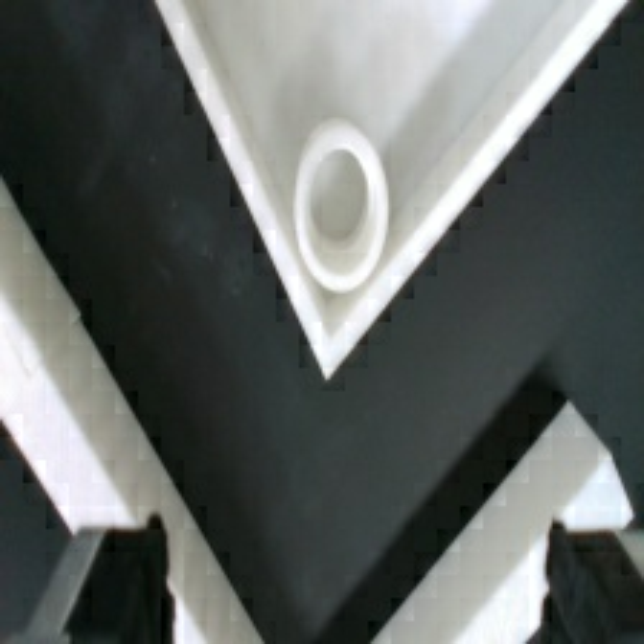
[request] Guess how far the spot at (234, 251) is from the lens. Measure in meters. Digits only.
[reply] 0.186
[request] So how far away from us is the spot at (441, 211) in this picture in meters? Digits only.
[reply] 0.157
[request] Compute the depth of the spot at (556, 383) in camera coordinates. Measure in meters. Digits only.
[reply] 0.202
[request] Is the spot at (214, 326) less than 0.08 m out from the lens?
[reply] No.
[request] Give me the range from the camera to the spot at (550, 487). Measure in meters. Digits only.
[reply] 0.188
